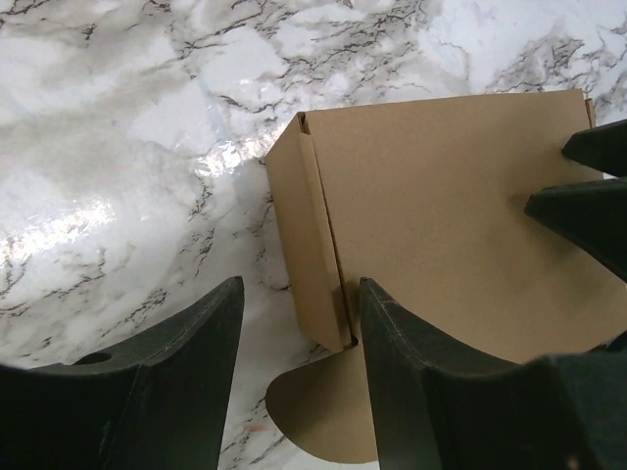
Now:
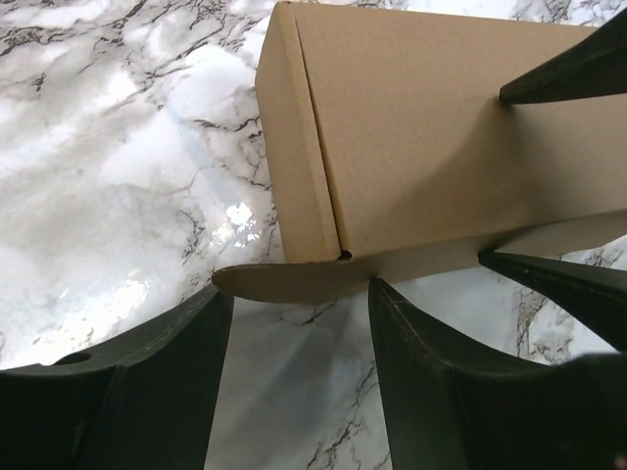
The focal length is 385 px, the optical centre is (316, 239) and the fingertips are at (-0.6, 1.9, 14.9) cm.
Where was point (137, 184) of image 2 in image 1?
[161, 144]
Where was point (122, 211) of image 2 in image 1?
[145, 165]
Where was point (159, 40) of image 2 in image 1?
[202, 13]
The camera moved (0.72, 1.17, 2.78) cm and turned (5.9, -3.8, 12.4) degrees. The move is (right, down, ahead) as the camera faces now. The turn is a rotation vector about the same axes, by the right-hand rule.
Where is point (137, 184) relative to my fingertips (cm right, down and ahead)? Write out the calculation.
Match in image 1: (161, 144)
Lens distortion: small
With the camera's turn undone = (161, 144) rotated by (-5.9, 3.8, -12.4) degrees = (180, 218)
Disparity in x = 180 - 137 = 43 px
Pixels from centre = 180 - 316 = -136 px
Depth = (focal length × move right - pixels from centre × move ahead) / disparity = (385 × 0.72 - (-136) × 2.78) / 43 = (277.2 - (-378.08)) / 43 = 655.28 / 43 = 15.2 cm
Right of the camera = (x - centre x) × depth / focal length = (137 - 316) × 15.2 / 385 = -7.1 cm
Down from the camera = (y - centre y) × depth / focal length = (184 - 239) × 15.2 / 385 = -2.2 cm
From the fingertips = (right, down, depth) - fingertips = (-7.1, -2.2, 15.2) - (-0.6, 1.9, 14.9) = (-6.5, -4.1, 0.3) cm
Would closing now pinch that exact spot? no
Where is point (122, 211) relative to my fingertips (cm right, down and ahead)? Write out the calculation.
Match in image 1: (145, 165)
Lens distortion: small
With the camera's turn undone = (145, 165) rotated by (-5.9, 3.8, -12.4) degrees = (169, 241)
Disparity in x = 169 - 122 = 47 px
Pixels from centre = 169 - 316 = -147 px
Depth = (focal length × move right - pixels from centre × move ahead) / disparity = (385 × 0.72 - (-147) × 2.78) / 47 = (277.2 - (-408.66)) / 47 = 685.86 / 47 = 14.6 cm
Right of the camera = (x - centre x) × depth / focal length = (122 - 316) × 14.6 / 385 = -7.4 cm
Down from the camera = (y - centre y) × depth / focal length = (211 - 239) × 14.6 / 385 = -1.1 cm
From the fingertips = (right, down, depth) - fingertips = (-7.4, -1.1, 14.6) - (-0.6, 1.9, 14.9) = (-6.8, -3.0, -0.3) cm
Would closing now pinch that exact spot? no
